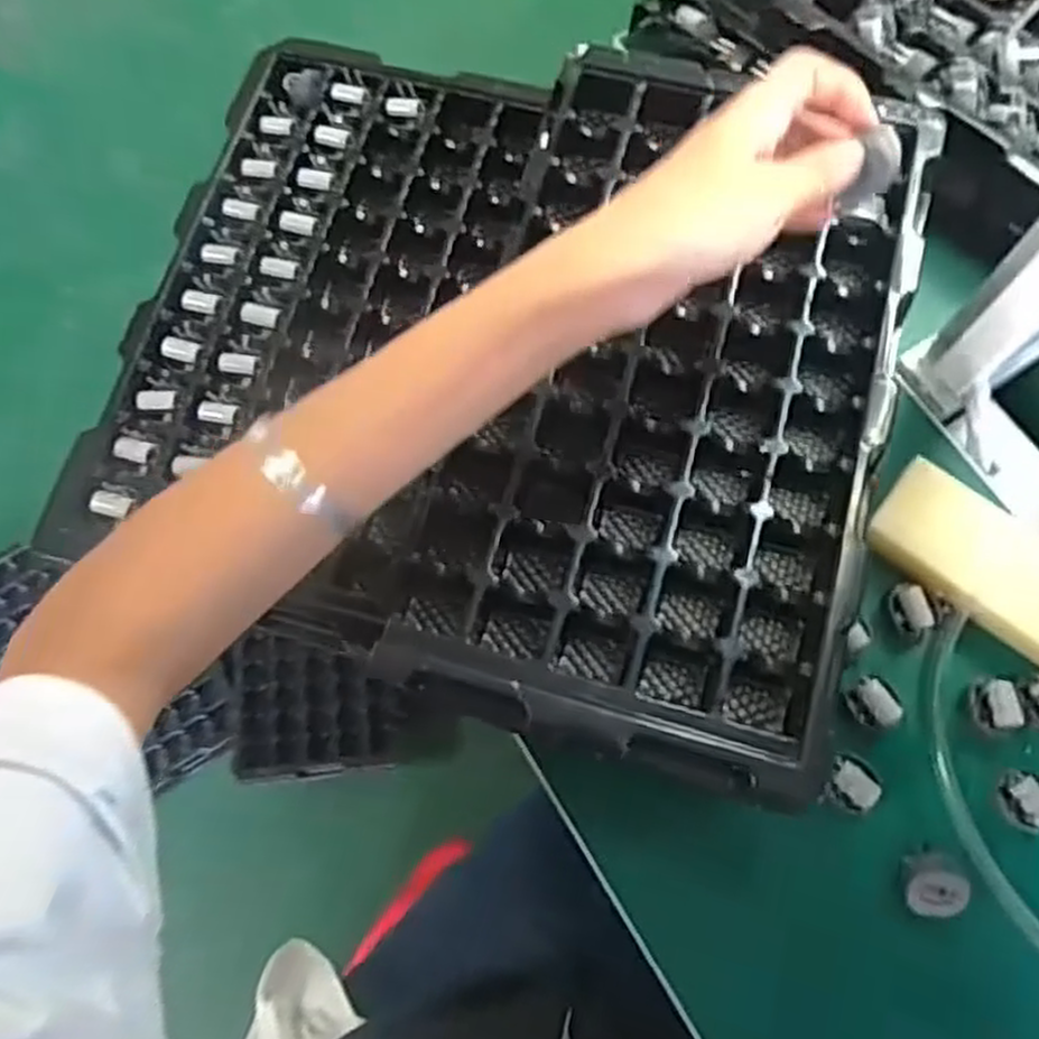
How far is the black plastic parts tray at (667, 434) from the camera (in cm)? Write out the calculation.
Endpoints: (907, 115), (690, 777)
Physical size ~ 34.1 cm
Size in pixels = sqrt((907 - 690)**2 + (777 - 115)**2) = 697 px
Focal length ~ 870 px
Depth = focal length * physical size / size in pixels = 870 * 34.1 / 697 = 42.6 cm
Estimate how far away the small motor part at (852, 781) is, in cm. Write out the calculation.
Endpoints: (853, 758), (853, 813)
Physical size ~ 2.7 cm
Size in pixels = 813 - 758 = 55 px
Depth = focal length * physical size / size in pixels = 870 * 2.7 / 55 = 42.7 cm
